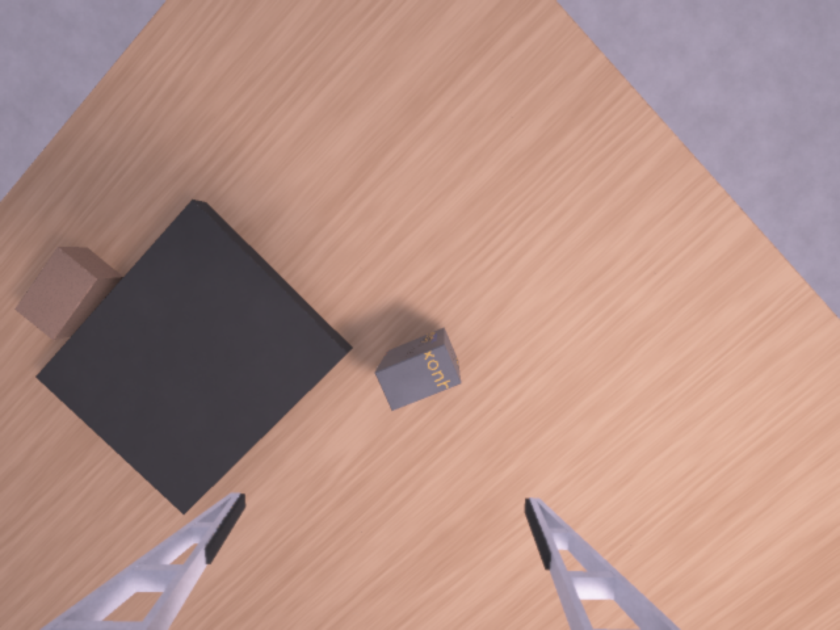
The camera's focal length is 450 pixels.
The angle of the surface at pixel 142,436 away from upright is 90°.
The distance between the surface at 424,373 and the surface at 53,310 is 0.30 metres.
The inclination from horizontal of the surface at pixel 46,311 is 0°.
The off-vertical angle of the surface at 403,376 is 90°.
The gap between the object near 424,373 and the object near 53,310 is 0.23 metres.
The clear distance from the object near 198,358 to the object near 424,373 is 0.03 metres.
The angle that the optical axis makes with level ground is 82°.
